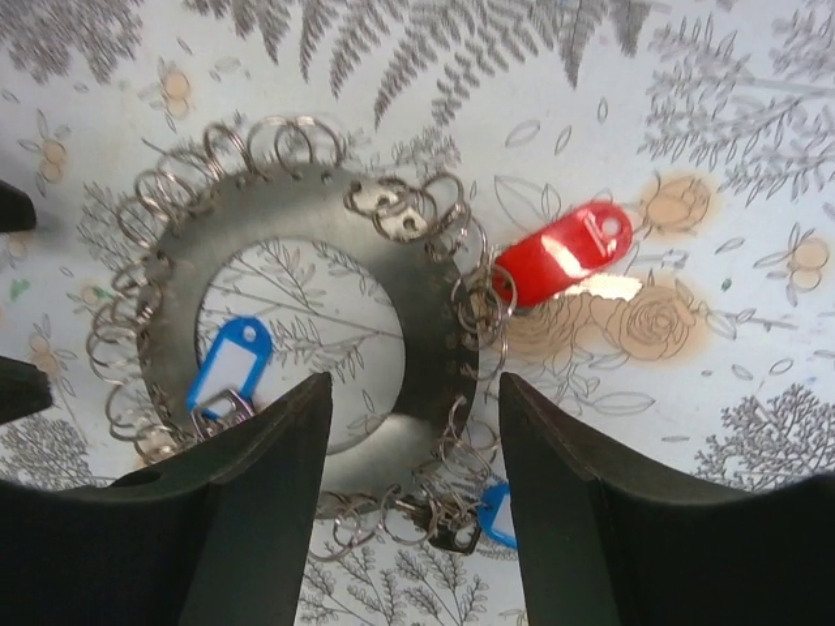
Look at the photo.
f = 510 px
Q: If a sideways scanning beam hits the red tag at column 583, row 241 after the blue tag at column 236, row 361, is it travelling toward the right or left?
A: Right.
Q: Looking from the camera, where would a wedge on the blue tag at column 236, row 361 stop it from drifting sideways into the red tag at column 583, row 241, left or right?
A: Right.
Q: If this image were a map with north pointing up, which of the red tag at column 583, row 241 or the blue tag at column 236, row 361 would lie further north?
A: The red tag.
